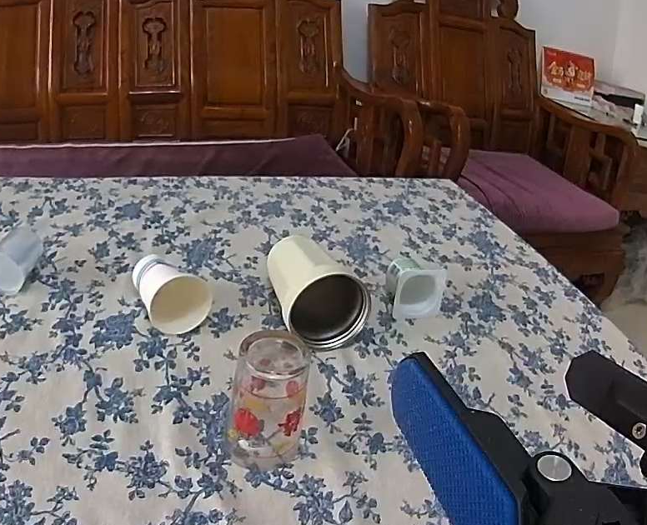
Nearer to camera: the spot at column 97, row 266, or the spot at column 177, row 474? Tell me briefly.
The spot at column 177, row 474 is in front.

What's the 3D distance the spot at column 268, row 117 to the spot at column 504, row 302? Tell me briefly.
The distance is about 1086 millimetres.

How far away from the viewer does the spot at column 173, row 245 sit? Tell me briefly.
Maybe 696 millimetres.

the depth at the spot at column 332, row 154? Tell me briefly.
1474 millimetres.

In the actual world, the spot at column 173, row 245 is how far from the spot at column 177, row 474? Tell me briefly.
Straight line: 388 millimetres.

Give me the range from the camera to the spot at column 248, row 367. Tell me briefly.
366 millimetres or so.

